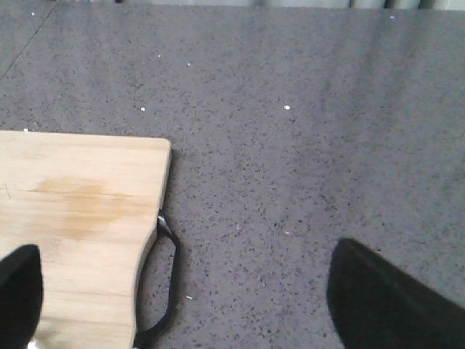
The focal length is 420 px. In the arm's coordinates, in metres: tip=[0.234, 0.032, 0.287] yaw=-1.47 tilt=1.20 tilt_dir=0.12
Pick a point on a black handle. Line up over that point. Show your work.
Black handle: pixel (145, 338)
Going straight down, the gripper lands: below the picture
Offset right in the picture ≈ -0.038 m
Offset up in the picture ≈ 0.057 m
Picture right, in the arm's axes = (cos(yaw), sin(yaw)) = (cos(-1.47), sin(-1.47)) = (0.101, -0.995)
Picture up, in the arm's axes = (-sin(yaw), cos(yaw)) = (0.995, 0.101)
Move = offset right × picture right + offset up × picture up = -0.038 × (0.101, -0.995) + 0.057 × (0.995, 0.101) = (0.053, 0.044) m
Goal = tip + move = (0.234, 0.032) + (0.053, 0.044) = (0.287, 0.076) m
Distance to move = √(0.053² + 0.044²) = 0.069 m
Lined up before the move (within 0.02 m)? 0.069 ≥ 0.02, so no
